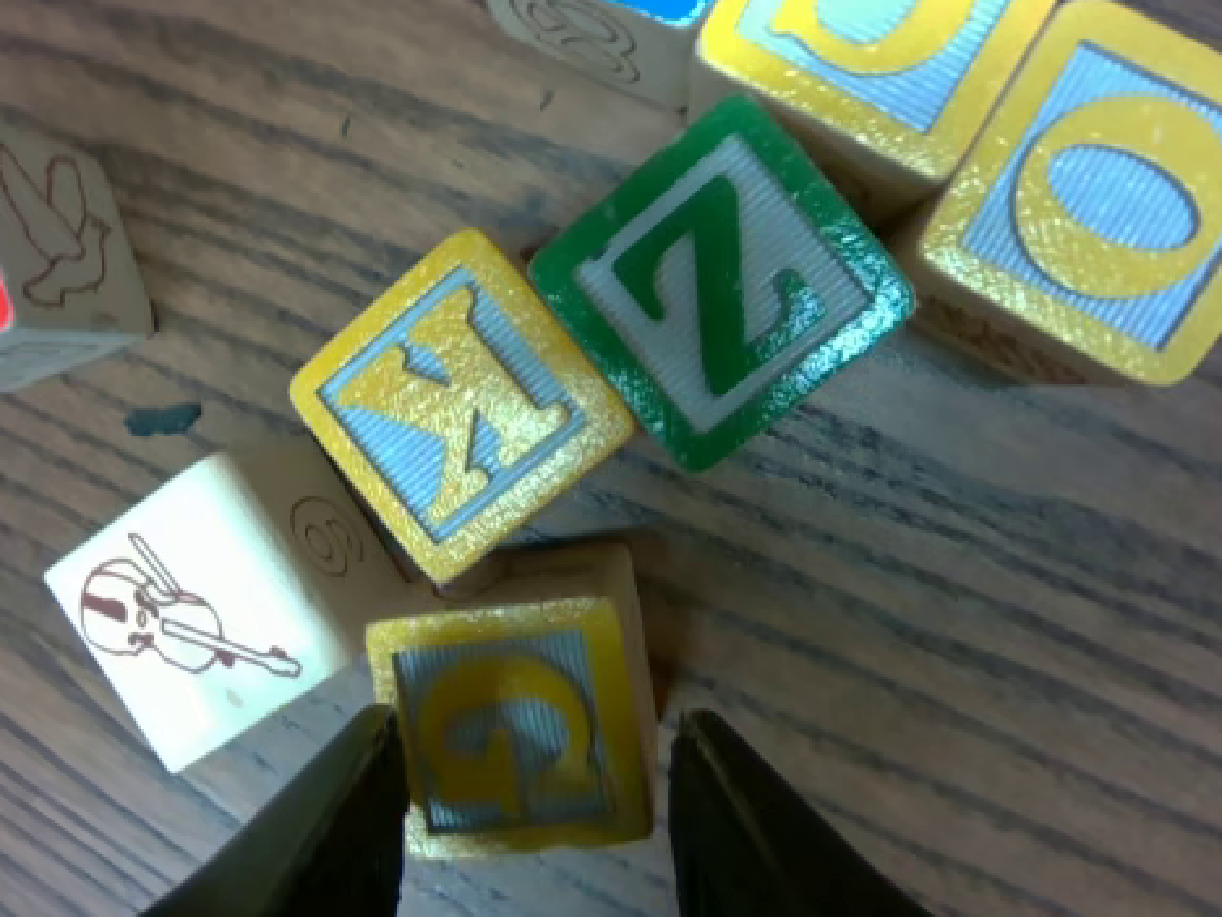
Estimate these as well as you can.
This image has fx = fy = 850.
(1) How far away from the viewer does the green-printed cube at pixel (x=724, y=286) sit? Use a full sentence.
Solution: The distance between the lens and the green-printed cube at pixel (x=724, y=286) is 8.9 cm.
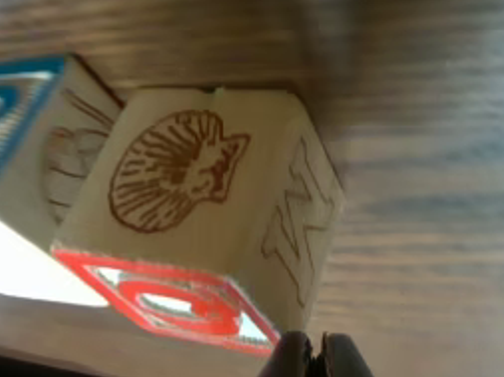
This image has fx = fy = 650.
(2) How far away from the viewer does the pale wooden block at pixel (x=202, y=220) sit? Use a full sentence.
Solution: The distance between the lens and the pale wooden block at pixel (x=202, y=220) is 8.6 cm.
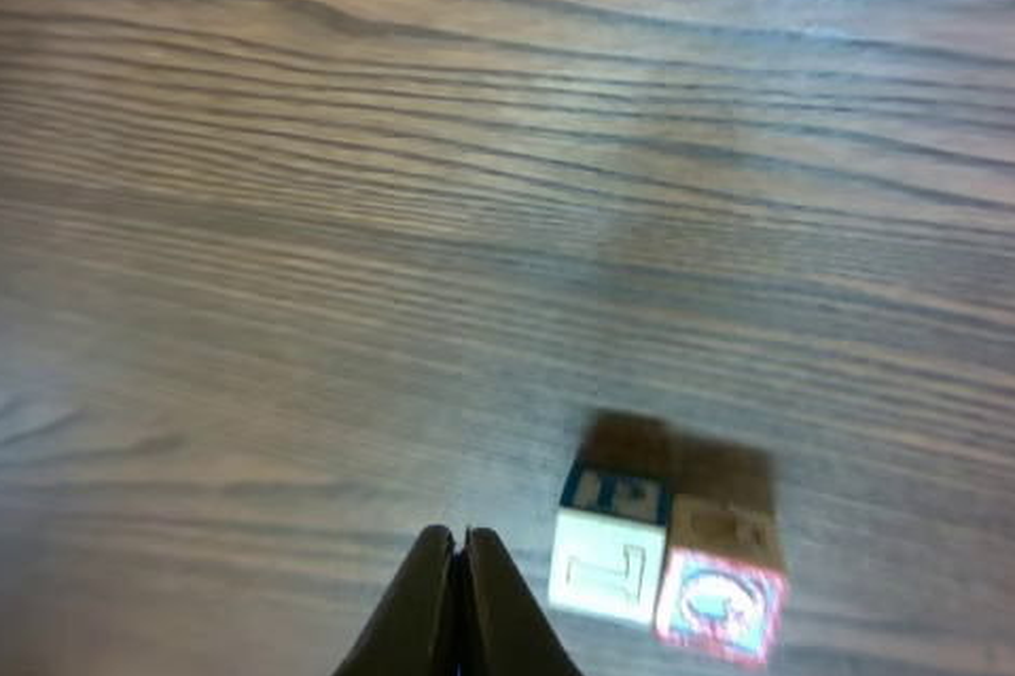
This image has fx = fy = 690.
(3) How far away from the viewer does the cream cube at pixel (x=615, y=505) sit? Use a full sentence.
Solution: The distance between the lens and the cream cube at pixel (x=615, y=505) is 19.3 cm.
